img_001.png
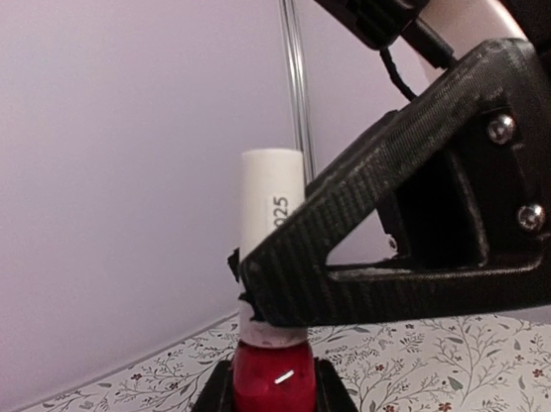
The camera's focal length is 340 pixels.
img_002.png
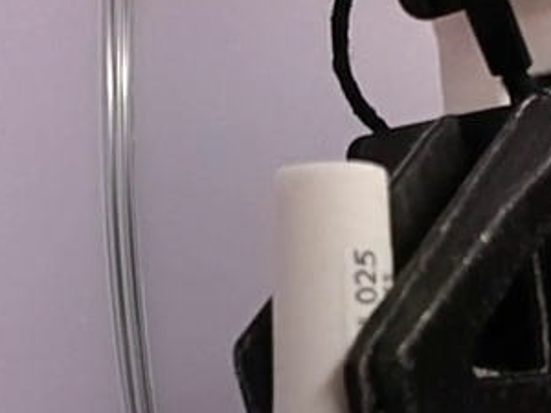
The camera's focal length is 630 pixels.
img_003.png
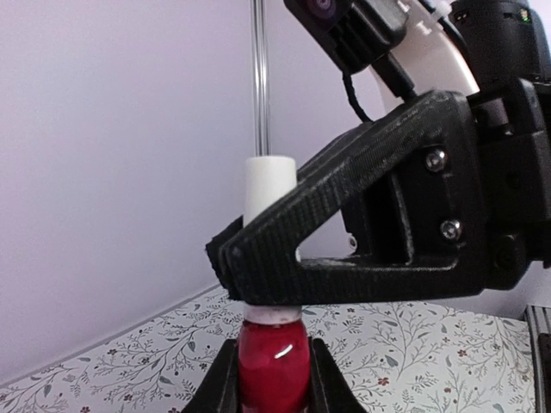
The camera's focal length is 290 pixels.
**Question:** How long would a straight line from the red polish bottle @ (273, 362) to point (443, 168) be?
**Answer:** 72 millimetres

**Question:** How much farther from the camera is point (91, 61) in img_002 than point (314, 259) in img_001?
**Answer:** 744 millimetres

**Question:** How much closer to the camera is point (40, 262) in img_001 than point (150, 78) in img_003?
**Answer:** 95 millimetres

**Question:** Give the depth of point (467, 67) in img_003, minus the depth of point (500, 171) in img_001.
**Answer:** 20 millimetres

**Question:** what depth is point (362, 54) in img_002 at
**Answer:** 703 millimetres

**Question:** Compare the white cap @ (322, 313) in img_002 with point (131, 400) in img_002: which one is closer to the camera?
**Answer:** the white cap @ (322, 313) in img_002

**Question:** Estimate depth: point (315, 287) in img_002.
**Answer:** 70 millimetres

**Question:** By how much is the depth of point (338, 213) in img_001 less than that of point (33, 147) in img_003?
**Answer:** 304 millimetres

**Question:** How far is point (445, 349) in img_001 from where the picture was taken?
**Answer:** 464 millimetres

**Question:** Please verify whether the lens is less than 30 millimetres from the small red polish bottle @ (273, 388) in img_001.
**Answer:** no

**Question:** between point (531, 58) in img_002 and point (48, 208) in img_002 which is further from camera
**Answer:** point (48, 208) in img_002

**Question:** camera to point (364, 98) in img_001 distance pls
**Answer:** 694 millimetres

